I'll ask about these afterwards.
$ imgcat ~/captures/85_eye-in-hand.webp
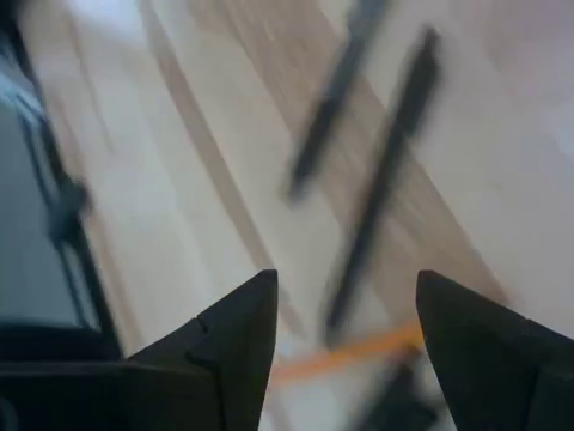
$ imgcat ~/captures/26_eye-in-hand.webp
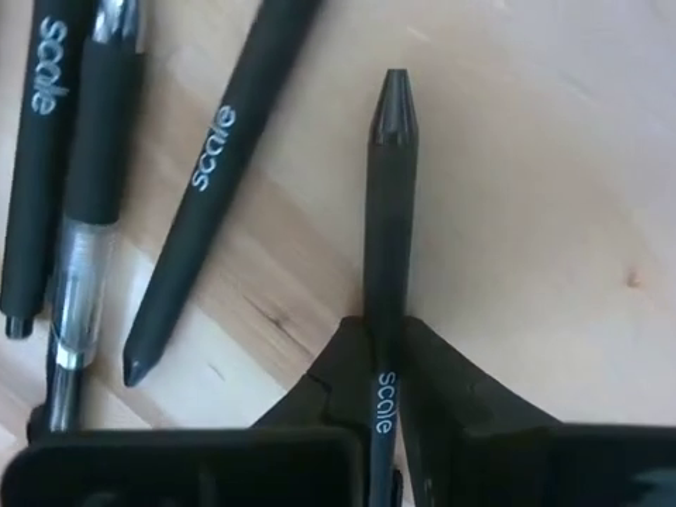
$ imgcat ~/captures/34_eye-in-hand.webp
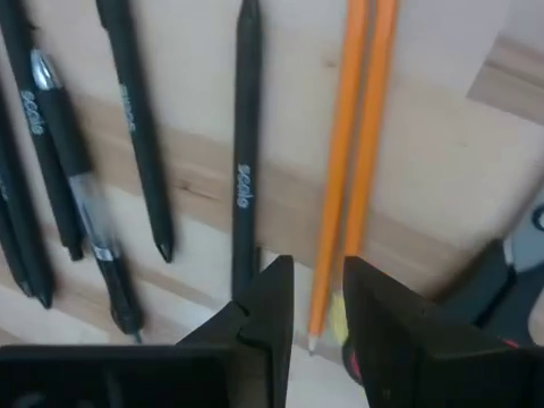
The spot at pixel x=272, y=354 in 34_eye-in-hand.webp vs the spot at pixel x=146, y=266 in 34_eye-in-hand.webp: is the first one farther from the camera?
No
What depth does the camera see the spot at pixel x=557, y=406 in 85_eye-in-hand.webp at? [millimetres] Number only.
51
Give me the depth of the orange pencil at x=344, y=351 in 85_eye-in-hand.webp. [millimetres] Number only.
176
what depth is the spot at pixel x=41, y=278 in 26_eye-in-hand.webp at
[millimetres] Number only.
102
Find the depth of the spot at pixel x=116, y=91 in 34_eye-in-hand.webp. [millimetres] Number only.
161
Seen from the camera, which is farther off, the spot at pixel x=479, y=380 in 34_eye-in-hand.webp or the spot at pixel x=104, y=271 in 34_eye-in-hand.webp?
spot at pixel x=104, y=271 in 34_eye-in-hand.webp
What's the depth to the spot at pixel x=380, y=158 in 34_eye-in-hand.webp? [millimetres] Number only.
146
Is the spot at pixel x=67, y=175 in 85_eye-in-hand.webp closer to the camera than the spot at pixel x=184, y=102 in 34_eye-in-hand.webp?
No
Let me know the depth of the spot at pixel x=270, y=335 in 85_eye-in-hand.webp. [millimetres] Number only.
95
